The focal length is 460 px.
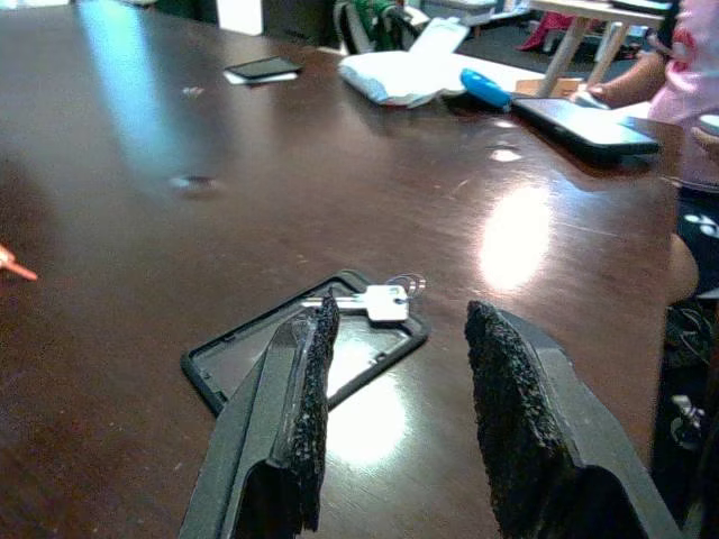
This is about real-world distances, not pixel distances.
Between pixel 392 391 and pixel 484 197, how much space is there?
0.21m

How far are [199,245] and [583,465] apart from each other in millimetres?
261

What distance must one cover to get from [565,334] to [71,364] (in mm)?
231

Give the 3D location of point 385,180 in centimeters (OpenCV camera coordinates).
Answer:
(2.3, -6.8, 38.1)

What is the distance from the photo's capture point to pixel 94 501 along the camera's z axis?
151mm

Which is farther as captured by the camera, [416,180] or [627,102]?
[627,102]

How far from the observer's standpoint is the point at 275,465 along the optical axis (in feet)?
0.22

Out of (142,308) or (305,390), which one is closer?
(305,390)

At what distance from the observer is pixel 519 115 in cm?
51.8

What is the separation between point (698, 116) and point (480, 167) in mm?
572

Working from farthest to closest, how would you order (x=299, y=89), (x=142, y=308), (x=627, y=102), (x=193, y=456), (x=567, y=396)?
1. (x=627, y=102)
2. (x=299, y=89)
3. (x=142, y=308)
4. (x=193, y=456)
5. (x=567, y=396)

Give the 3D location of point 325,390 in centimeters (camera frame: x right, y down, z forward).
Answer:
(-0.6, 2.5, 8.9)

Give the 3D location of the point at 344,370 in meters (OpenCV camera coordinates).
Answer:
(-0.006, 0.048, 0.202)

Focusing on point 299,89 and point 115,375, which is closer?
point 115,375

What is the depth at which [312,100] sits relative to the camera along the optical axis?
0.56 m

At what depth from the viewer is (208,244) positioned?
0.29m

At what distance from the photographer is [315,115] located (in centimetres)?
51.8

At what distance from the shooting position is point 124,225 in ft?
1.00

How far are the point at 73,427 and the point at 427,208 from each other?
253mm

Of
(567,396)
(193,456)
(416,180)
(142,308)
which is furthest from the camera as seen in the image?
(416,180)

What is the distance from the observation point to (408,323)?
0.747 ft

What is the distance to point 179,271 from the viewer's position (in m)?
0.26
